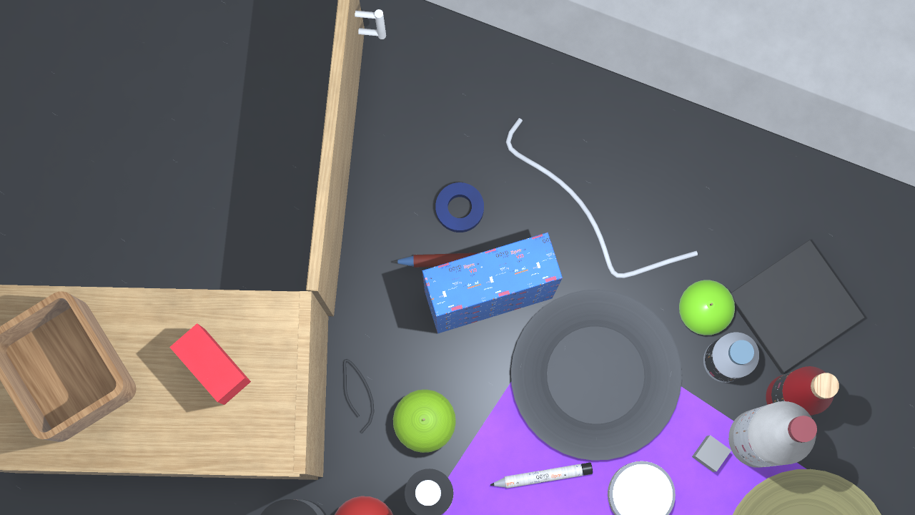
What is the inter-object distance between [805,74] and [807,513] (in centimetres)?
110.8

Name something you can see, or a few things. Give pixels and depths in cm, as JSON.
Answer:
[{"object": "block", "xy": [711, 453], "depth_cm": 223.6}]

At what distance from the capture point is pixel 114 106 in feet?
7.649

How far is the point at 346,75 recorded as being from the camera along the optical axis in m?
2.120

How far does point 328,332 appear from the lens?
229.0cm

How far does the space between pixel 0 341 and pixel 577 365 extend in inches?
29.49

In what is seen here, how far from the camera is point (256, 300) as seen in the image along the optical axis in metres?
2.012

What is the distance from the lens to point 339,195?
2187 millimetres

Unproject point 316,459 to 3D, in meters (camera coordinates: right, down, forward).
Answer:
(-0.175, 0.250, 2.142)

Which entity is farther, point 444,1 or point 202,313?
point 444,1

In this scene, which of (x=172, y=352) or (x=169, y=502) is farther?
(x=169, y=502)

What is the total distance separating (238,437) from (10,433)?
0.262 metres

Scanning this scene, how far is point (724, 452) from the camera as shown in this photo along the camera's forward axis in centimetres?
223.6

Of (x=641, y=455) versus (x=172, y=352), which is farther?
(x=641, y=455)

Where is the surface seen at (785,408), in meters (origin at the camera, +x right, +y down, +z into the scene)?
(0.392, 0.180, 2.071)

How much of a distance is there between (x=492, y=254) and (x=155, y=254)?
0.493m

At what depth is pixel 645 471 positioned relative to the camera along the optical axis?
223.1cm

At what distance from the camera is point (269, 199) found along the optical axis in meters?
2.315
